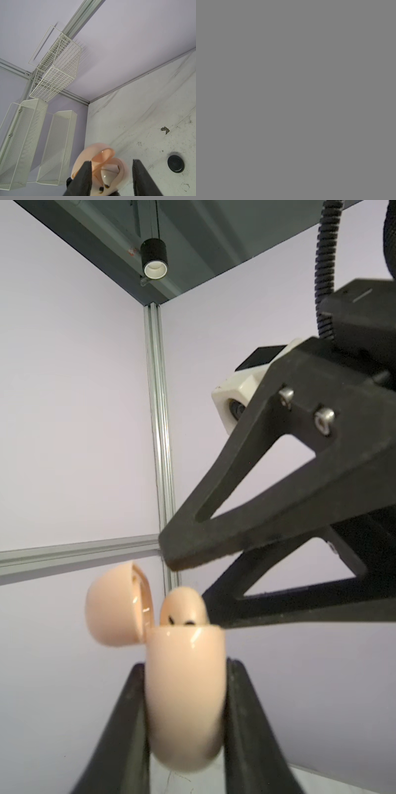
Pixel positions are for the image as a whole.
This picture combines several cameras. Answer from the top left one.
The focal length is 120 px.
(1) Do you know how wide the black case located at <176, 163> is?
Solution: 4.9 centimetres
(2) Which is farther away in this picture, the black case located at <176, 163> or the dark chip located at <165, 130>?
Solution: the dark chip
